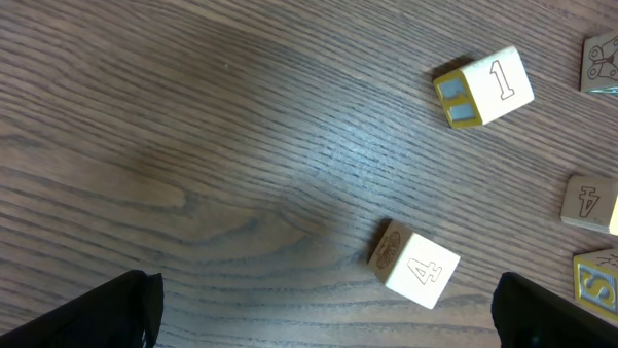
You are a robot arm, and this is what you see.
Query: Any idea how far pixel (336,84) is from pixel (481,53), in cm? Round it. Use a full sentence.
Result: Going straight from pixel (336,84) to pixel (481,53) covers 9 cm.
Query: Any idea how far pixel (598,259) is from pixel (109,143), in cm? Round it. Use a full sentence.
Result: Going straight from pixel (598,259) to pixel (109,143) covers 28 cm.
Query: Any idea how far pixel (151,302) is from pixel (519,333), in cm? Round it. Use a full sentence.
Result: Going straight from pixel (151,302) to pixel (519,333) covers 10 cm.
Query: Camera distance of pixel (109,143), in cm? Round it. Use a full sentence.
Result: Pixel (109,143) appears at a camera distance of 17 cm.
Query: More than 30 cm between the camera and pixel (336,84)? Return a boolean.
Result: false
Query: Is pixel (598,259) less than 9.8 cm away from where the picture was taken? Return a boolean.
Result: false
